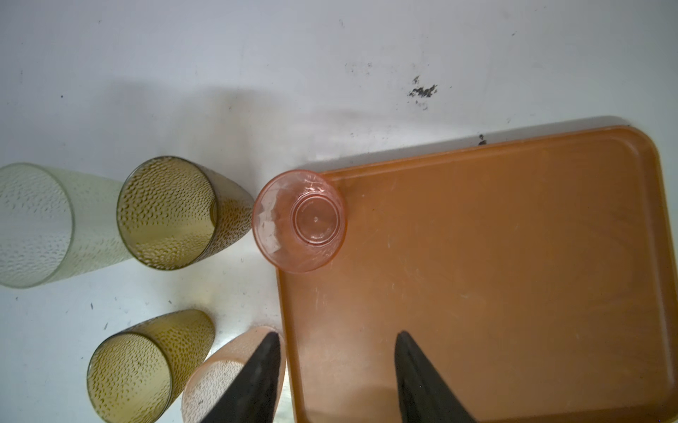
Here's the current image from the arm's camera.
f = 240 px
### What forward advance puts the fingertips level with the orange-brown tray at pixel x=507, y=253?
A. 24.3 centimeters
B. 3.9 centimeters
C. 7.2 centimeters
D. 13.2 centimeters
D. 13.2 centimeters

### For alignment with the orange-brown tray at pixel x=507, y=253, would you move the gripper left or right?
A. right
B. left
A. right

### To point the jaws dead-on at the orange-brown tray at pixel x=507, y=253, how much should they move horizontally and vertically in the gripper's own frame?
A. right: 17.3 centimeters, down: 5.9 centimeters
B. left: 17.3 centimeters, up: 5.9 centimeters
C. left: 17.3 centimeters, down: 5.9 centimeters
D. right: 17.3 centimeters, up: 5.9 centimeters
A. right: 17.3 centimeters, down: 5.9 centimeters

